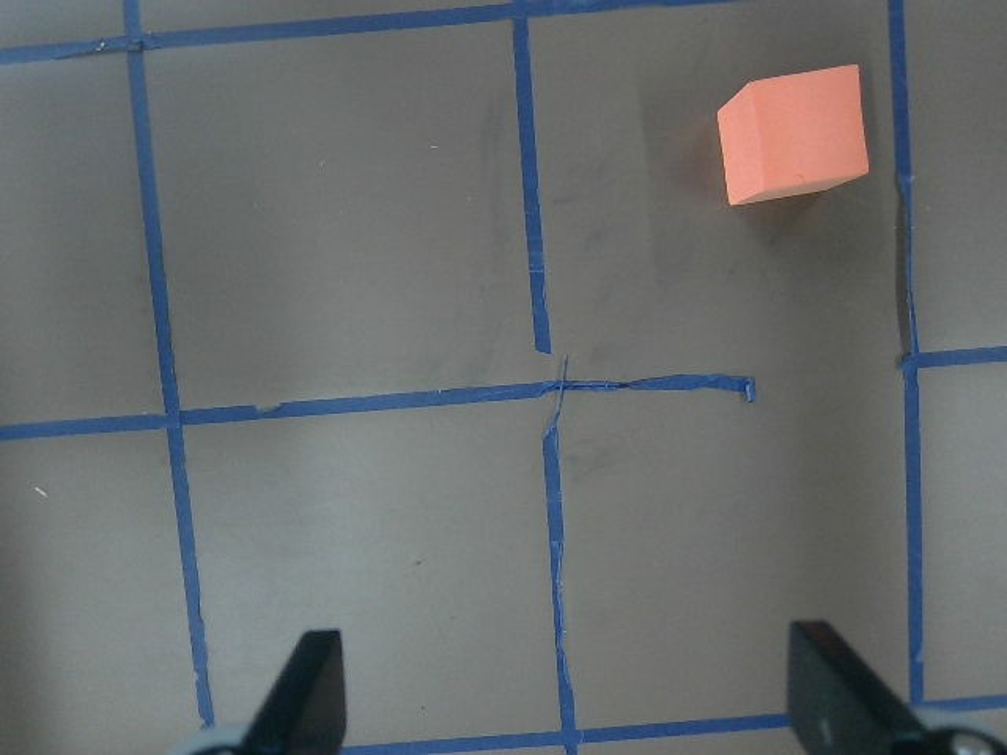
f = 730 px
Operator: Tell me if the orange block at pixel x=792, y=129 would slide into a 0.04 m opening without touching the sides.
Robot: nope
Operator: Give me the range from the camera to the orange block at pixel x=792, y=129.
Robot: The camera is 40.5 cm from the orange block at pixel x=792, y=129.
